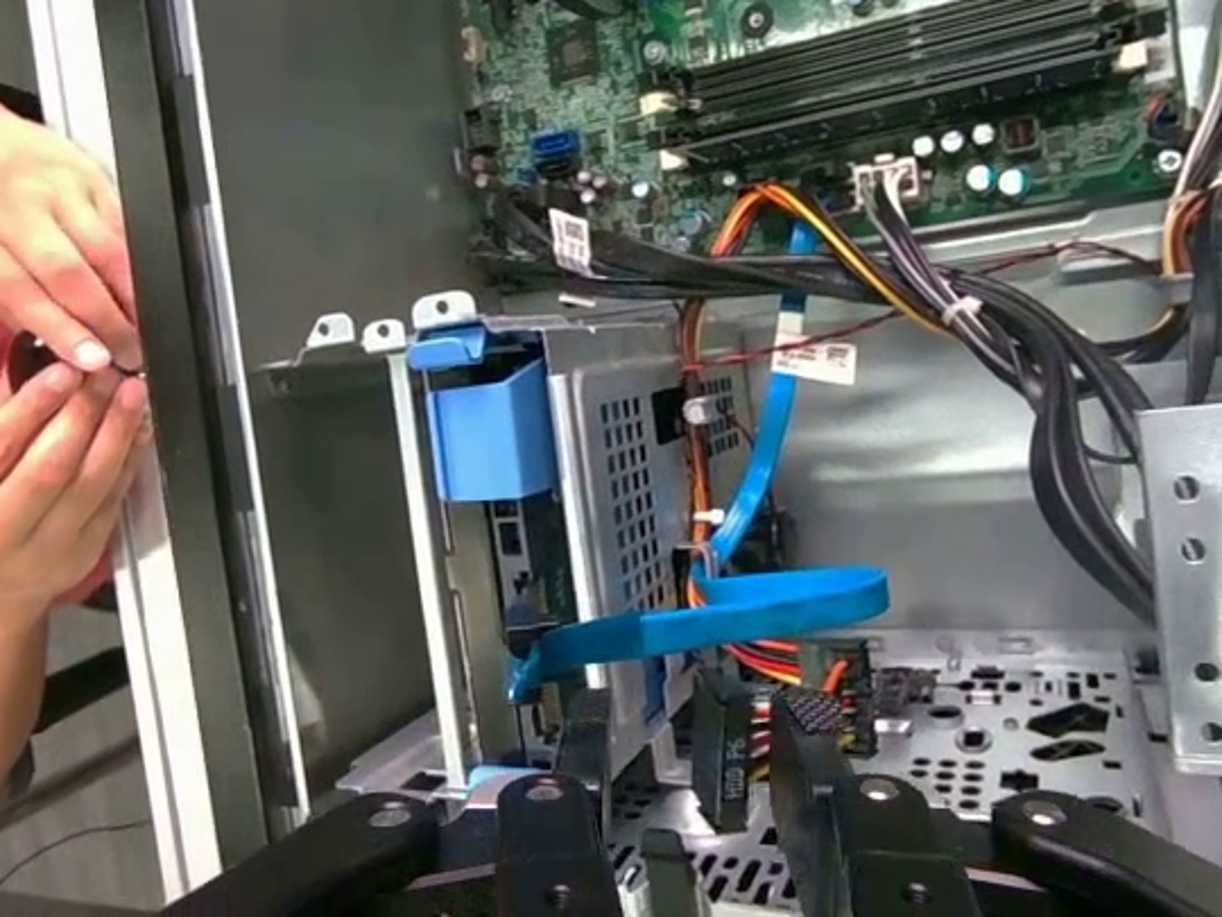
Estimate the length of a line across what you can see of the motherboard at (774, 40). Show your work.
Physical span ≈ 24.8 cm
Endpoints: (462, 40), (1173, 40)
Span in the image = 1173 - 462 = 711 px
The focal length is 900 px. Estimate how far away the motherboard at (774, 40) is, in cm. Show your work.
Depth = focal length × physical span / span in the image = 900 × 24.8 / 711 = 31.4 cm
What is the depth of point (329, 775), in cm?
23.5
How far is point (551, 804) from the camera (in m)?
0.11
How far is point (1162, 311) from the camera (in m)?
0.28
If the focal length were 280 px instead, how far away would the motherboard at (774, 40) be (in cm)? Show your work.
Depth = focal length × physical span / span in the image = 280 × 24.8 / 711 = 9.8 cm
